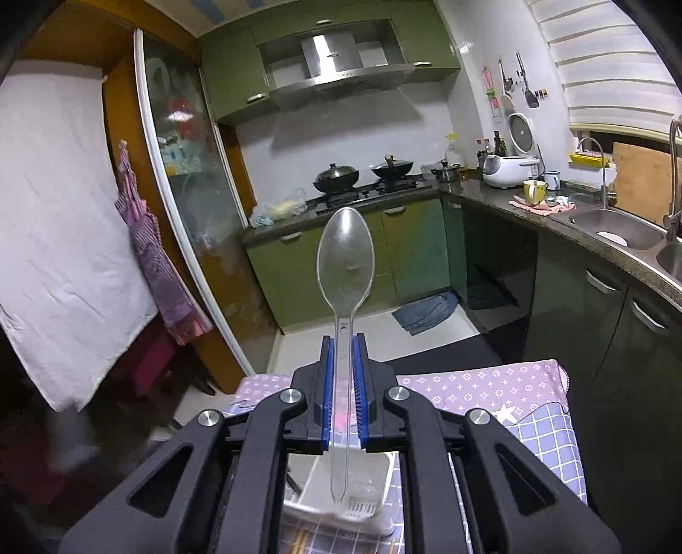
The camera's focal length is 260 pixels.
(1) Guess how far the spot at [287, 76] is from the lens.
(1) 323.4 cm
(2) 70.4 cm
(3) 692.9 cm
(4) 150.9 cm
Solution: (4)
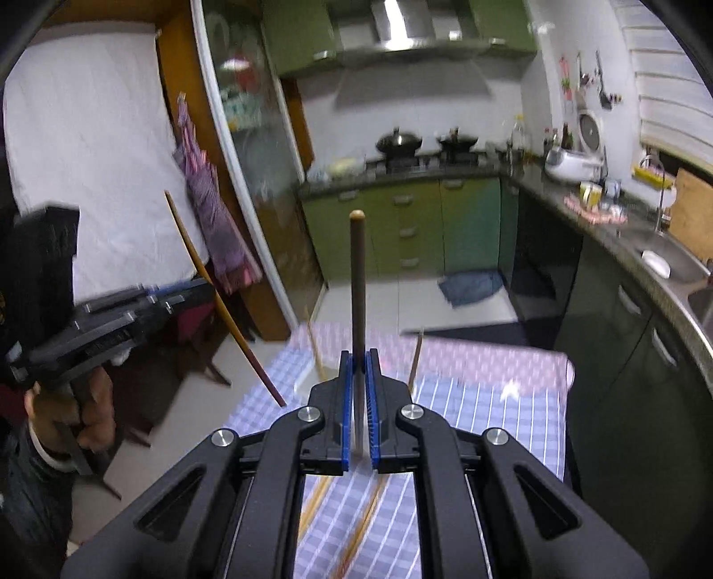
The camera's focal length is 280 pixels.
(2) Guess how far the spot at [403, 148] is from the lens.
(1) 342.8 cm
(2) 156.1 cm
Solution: (2)
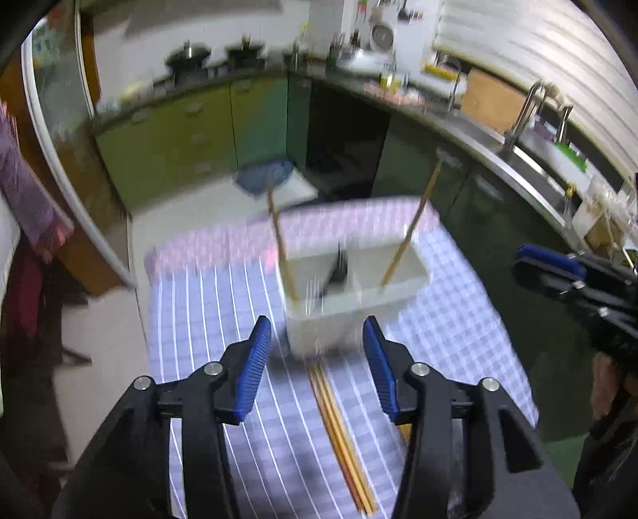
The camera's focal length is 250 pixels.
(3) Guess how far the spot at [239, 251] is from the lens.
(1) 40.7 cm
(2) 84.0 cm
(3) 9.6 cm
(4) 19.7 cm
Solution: (1)
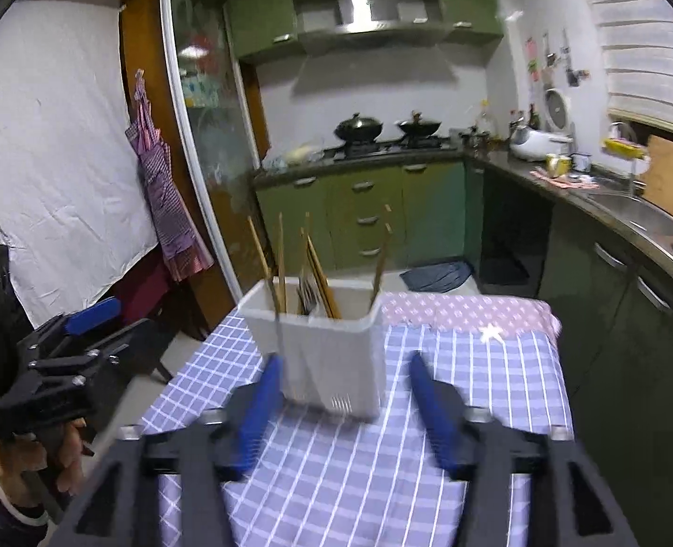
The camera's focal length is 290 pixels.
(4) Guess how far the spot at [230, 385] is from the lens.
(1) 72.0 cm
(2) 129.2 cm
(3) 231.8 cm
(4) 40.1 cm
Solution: (4)
